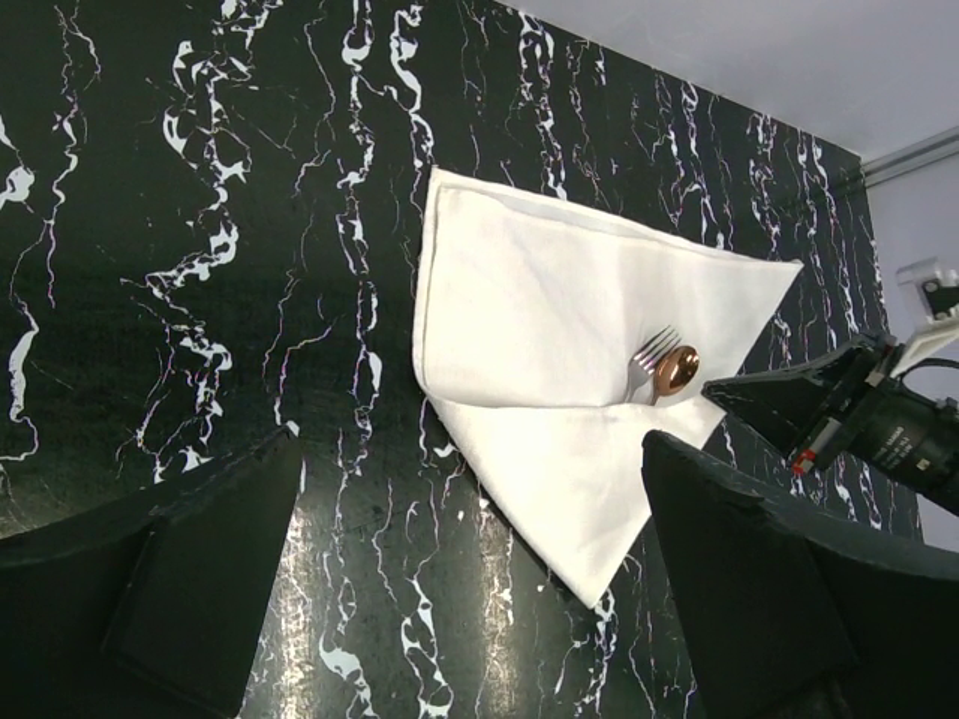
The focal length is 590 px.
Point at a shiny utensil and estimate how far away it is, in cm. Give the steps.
Position in the image: (678, 367)
Edge pixels: (653, 391), (694, 351)
Apparent size = √((694 - 653)² + (391 - 351)²) = 57 px
Physical size ≈ 5.4 cm
Distance = focal length × physical size / apparent size = 590 × 5.4 / 57 = 55.9 cm
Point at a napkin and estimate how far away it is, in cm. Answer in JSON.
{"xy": [541, 291], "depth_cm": 49.1}
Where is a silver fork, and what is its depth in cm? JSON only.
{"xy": [640, 367], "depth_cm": 53.7}
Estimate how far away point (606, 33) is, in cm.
57.2
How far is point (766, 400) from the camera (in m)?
0.439
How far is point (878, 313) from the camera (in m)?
0.797
